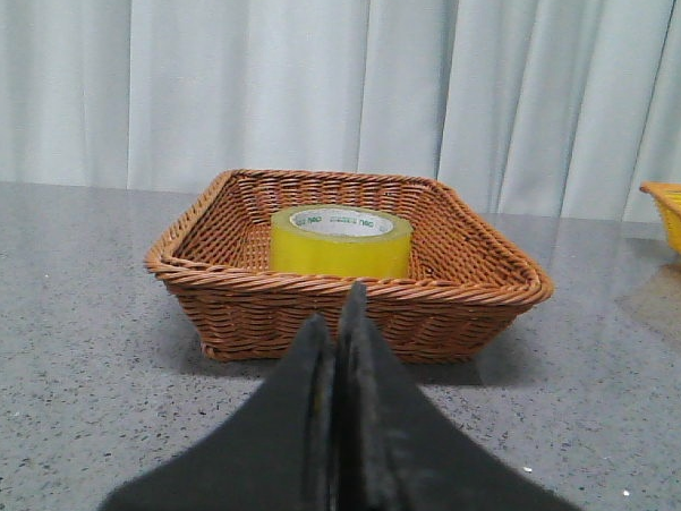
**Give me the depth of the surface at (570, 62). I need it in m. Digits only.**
0.761

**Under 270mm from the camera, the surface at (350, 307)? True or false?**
True

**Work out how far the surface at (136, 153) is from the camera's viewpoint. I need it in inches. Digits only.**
30.1

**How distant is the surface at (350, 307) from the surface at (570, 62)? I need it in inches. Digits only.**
30.2

